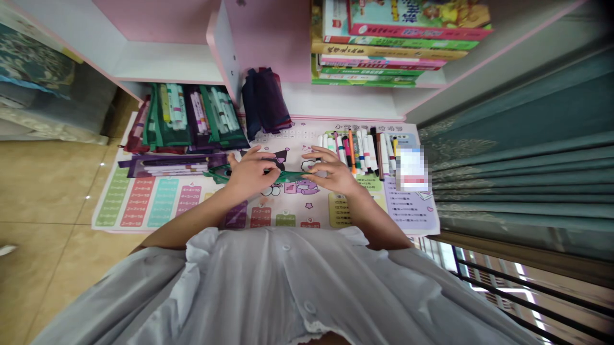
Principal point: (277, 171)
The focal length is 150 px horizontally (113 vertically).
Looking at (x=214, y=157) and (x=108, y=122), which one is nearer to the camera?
(x=214, y=157)

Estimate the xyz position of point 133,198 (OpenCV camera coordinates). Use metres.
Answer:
(-0.341, 0.084, 0.353)

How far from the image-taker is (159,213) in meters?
0.346

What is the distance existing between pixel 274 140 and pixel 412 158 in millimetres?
391

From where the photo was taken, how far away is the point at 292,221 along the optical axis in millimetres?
354

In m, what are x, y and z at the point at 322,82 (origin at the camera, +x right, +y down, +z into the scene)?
(0.094, -0.246, 0.305)

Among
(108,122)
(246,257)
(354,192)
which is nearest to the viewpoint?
(246,257)

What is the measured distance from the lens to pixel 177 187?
36.4cm

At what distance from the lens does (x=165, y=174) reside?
0.353 metres

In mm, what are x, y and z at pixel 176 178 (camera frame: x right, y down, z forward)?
(-251, 21, 369)

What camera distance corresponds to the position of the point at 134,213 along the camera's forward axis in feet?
1.128

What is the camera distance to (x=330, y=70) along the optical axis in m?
0.271

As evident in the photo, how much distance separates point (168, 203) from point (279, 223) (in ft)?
0.888

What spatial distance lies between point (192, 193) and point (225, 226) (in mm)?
132

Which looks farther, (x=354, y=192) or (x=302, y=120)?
(x=302, y=120)

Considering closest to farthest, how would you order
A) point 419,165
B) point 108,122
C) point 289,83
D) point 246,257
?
point 246,257 → point 419,165 → point 289,83 → point 108,122

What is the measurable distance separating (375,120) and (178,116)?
1.752 ft

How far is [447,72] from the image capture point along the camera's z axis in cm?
32.0

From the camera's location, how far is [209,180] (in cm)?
37.4

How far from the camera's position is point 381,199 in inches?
15.03

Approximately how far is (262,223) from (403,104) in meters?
0.614

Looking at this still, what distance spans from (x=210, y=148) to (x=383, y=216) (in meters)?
0.428
